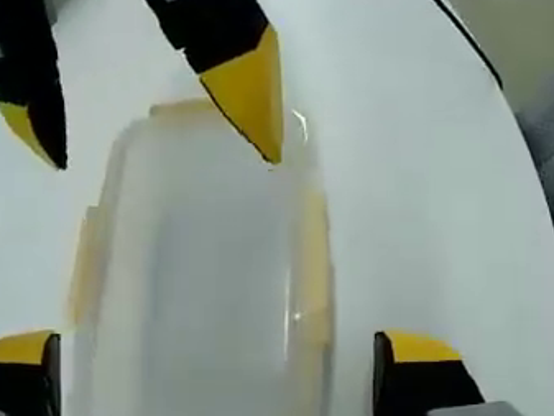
[INFO] the white table at [423, 153] to the surface at [83, 73] straight line: 355 millimetres
[INFO] the surface at [115, 15] to the surface at [329, 237] dist: 392 millimetres
[INFO] depth of the white table at [423, 153]: 221 millimetres
[INFO] straight-line distance the surface at [262, 355] to the surface at [429, 232]: 122 millimetres
[INFO] the surface at [329, 237] camera distance: 210 millimetres
[INFO] the surface at [429, 232] depth value: 200 millimetres
